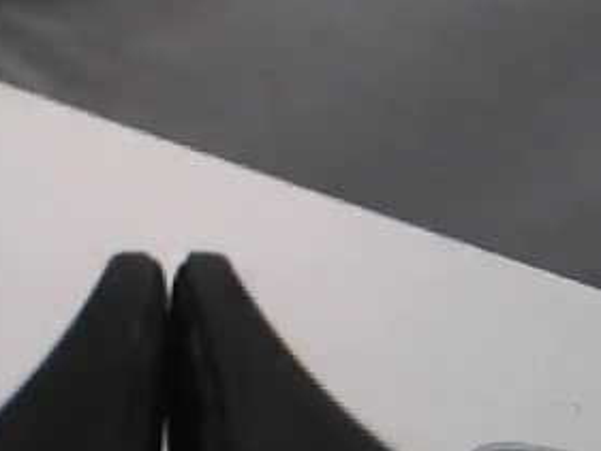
camera range gap point (422, 199) over point (129, 355) (inches): 43.3
camera range gap point (165, 105) over point (411, 302) (inches): 23.1
camera range gap point (495, 184) over point (405, 332) (inches): 22.4
point (304, 1) z distance from camera (inches): 43.6
